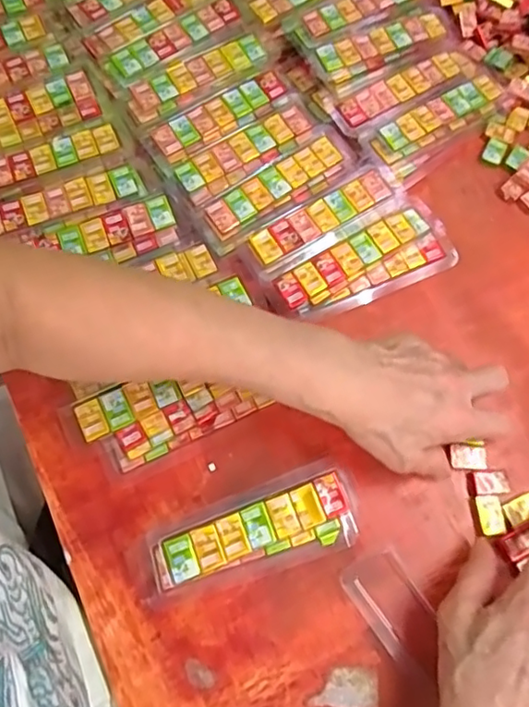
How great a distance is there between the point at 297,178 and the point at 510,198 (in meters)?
0.19

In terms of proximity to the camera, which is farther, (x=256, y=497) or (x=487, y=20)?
(x=487, y=20)

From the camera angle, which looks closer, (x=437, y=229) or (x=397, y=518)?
(x=397, y=518)

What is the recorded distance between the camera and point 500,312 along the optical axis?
1.516 feet

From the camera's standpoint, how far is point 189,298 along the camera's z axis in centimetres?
31.9

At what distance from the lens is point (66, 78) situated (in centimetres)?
46.9

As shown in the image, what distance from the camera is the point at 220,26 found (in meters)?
0.49

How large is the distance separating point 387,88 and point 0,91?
327 millimetres

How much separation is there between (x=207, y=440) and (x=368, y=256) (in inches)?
7.27

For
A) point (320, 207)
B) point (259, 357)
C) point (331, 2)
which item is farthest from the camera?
point (331, 2)

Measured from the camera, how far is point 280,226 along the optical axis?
0.44m

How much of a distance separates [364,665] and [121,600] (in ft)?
0.53

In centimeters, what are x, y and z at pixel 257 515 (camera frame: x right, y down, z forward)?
(-0.5, 10.4, 38.5)

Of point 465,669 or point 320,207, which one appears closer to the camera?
point 465,669

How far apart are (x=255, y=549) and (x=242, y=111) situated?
1.119ft

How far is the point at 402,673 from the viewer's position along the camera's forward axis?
0.39m

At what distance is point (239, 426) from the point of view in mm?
422

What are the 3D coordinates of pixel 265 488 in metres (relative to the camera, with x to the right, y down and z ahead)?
(0.001, 0.088, 0.390)

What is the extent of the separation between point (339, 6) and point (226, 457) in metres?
0.41

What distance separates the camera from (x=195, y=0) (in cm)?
50.4

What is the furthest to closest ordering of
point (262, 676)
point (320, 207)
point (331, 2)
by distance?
point (331, 2), point (320, 207), point (262, 676)

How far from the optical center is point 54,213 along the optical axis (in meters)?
0.44

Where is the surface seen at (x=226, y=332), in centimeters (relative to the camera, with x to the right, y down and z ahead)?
(-2.1, -1.2, 32.2)
